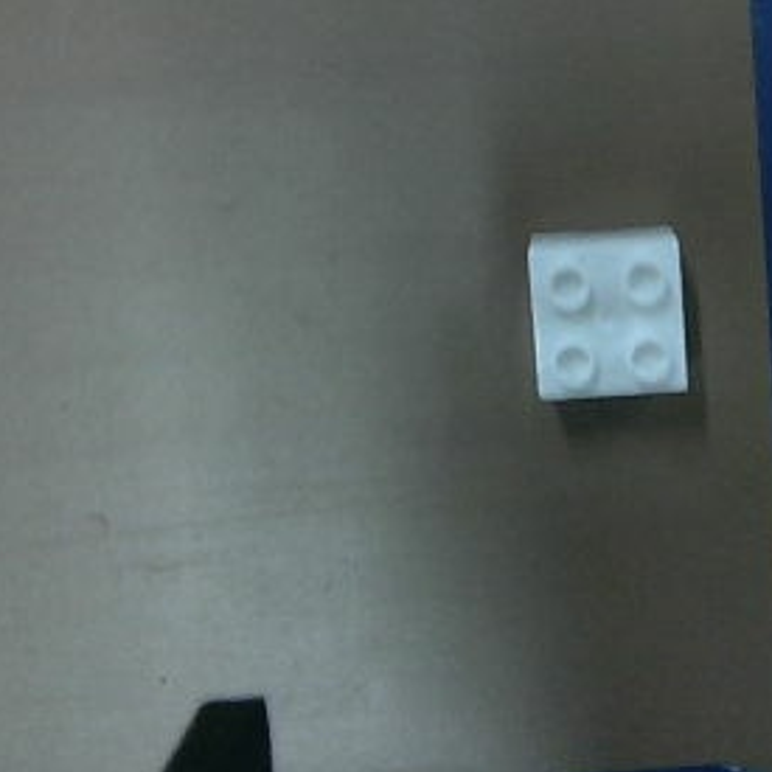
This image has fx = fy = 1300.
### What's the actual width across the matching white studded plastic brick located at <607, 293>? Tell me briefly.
Best guess: 3.2 centimeters.

